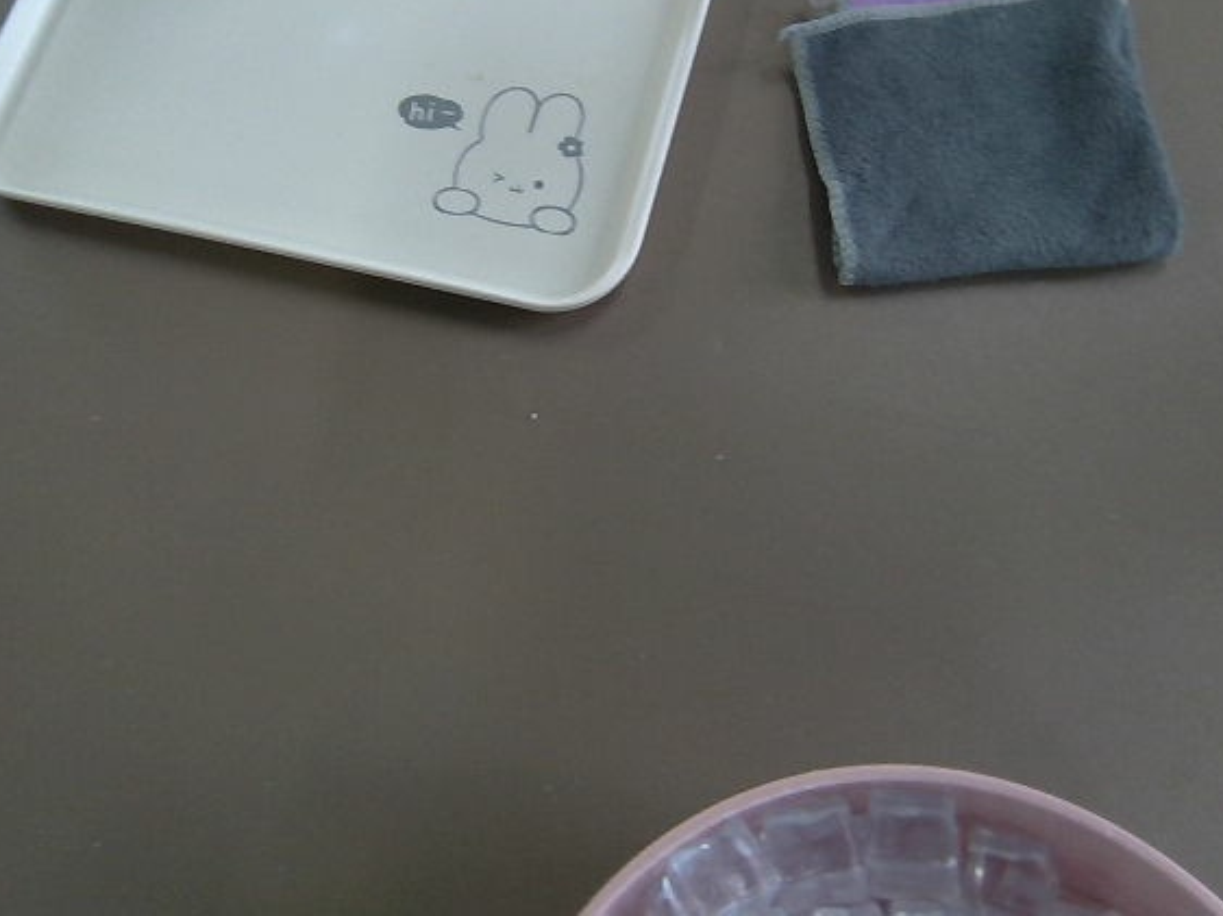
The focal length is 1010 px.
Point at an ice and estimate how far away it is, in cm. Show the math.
Position in the image: (912, 849)
Edges: (869, 844), (958, 844)
Size in pixels = 958 − 869 = 89 px
Actual size ≈ 2.2 cm
Distance from the camera = focal length × actual size ÷ size in pixels = 1010 × 2.2 ÷ 89 = 25.0 cm
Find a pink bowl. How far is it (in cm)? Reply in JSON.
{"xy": [1110, 867], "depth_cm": 24.7}
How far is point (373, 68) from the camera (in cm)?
43.6
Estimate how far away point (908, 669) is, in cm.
33.9
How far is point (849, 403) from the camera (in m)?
0.369
